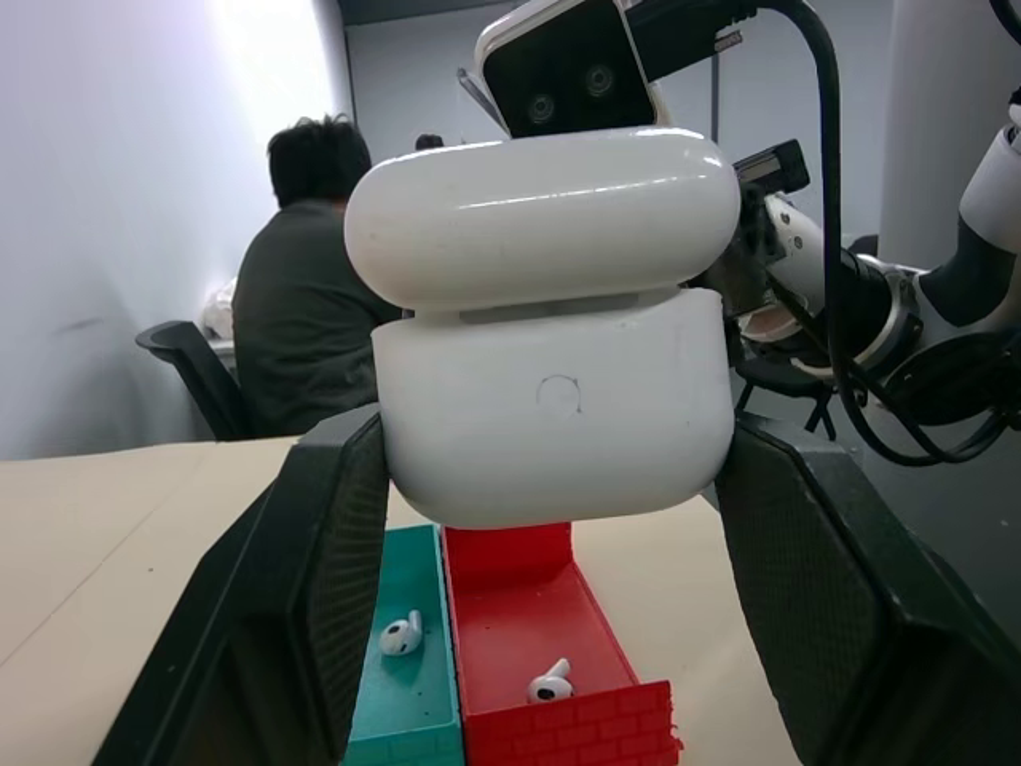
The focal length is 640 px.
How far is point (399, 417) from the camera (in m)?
0.091
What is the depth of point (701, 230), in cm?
8.0
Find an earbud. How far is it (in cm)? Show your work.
Location: (402, 637)
Edges: (382, 632), (421, 632)
Apparent size = 421 - 382 = 39 px
Actual size ~ 2.1 cm
Distance = focal length * actual size / apparent size = 640 * 2.1 / 39 = 34.5 cm
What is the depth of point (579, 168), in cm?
7.9
